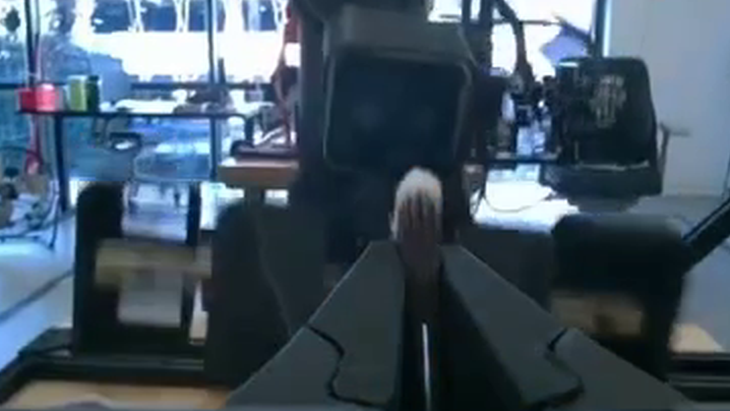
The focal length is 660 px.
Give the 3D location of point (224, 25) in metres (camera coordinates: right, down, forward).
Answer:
(-0.917, -1.178, 4.230)

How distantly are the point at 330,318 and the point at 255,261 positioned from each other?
0.117 m

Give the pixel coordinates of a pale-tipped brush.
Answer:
[415, 214]

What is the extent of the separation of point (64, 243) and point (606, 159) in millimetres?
3159

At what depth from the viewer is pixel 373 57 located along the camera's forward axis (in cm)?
19.8

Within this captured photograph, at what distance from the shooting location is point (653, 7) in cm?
397.9

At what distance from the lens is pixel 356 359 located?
6.9cm

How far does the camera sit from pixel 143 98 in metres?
4.276

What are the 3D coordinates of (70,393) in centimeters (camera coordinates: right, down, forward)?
(-27.9, 17.7, 63.1)

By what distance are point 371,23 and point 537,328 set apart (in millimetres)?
152

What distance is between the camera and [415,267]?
0.325ft

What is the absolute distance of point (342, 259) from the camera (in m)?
0.203

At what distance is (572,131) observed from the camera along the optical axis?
116.42 inches

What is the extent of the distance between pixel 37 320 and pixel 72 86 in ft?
5.512

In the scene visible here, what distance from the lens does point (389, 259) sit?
0.326 ft

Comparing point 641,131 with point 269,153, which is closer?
point 269,153

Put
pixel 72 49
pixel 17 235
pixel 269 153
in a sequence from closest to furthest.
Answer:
pixel 269 153, pixel 17 235, pixel 72 49

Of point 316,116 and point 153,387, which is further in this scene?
point 153,387
